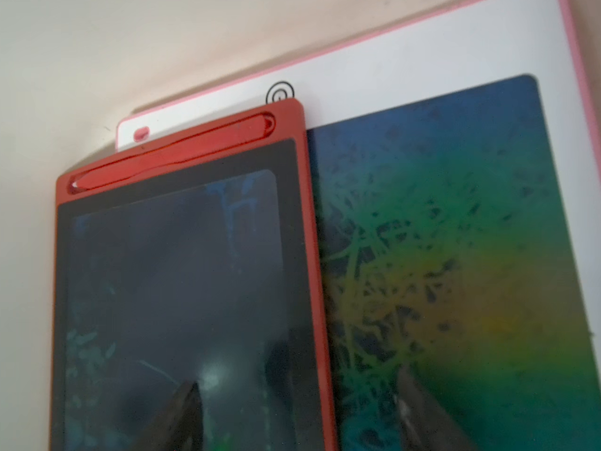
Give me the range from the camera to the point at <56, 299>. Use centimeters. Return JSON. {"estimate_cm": 15.8}
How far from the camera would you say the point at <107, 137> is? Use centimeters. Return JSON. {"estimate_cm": 17.4}
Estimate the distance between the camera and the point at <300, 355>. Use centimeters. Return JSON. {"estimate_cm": 12.1}
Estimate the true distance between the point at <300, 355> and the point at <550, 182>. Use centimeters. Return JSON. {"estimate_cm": 10.0}
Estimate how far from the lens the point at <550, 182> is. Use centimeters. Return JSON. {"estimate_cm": 9.9}
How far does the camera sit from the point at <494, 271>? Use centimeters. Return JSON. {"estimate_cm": 10.5}
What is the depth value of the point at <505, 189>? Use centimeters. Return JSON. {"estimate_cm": 10.3}
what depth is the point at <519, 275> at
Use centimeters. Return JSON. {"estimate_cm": 10.4}
